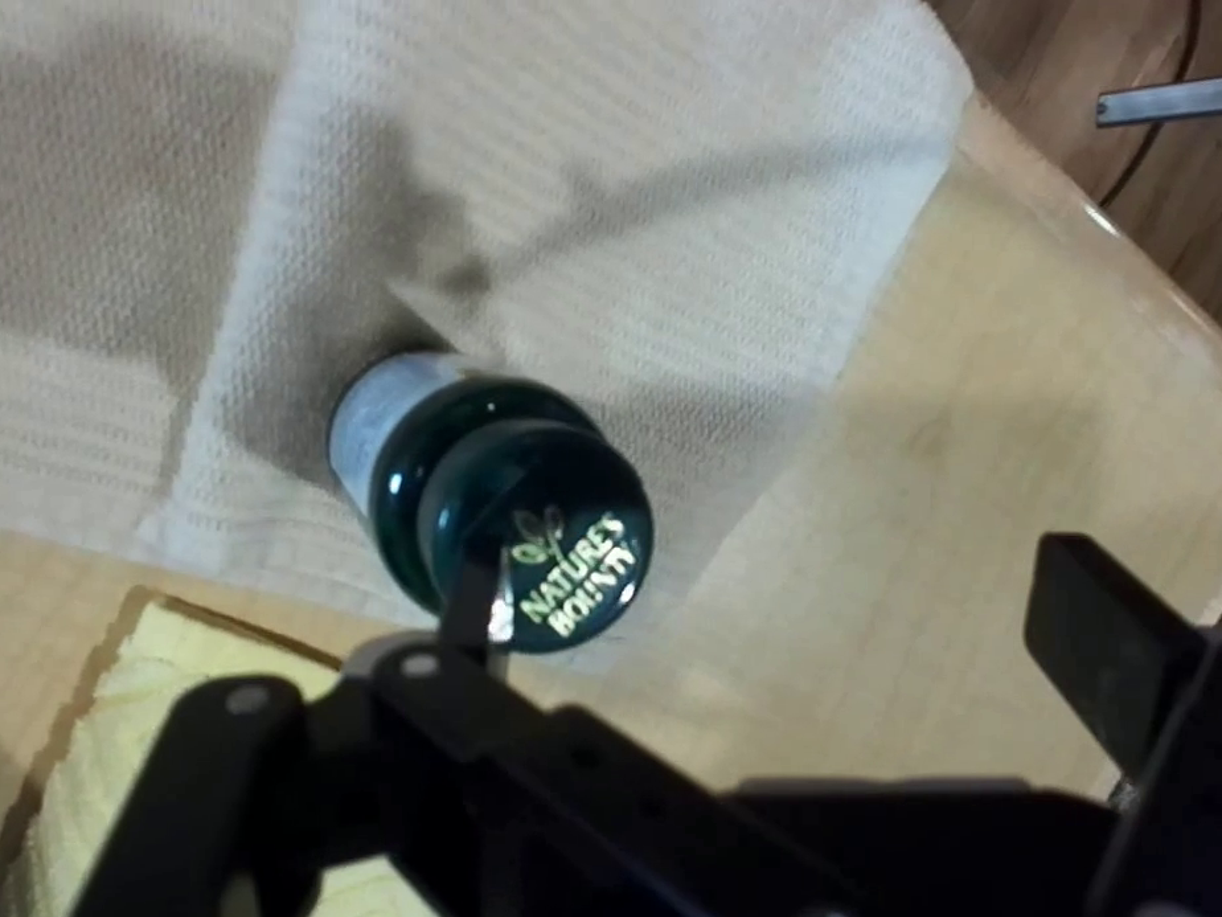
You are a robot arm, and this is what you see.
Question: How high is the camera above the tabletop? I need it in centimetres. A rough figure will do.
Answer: 26 cm

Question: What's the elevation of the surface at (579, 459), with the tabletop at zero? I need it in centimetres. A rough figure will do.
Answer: 10 cm

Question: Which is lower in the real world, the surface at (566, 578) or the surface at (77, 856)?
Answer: the surface at (77, 856)

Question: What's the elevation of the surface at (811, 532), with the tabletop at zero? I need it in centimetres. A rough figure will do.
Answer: 0 cm

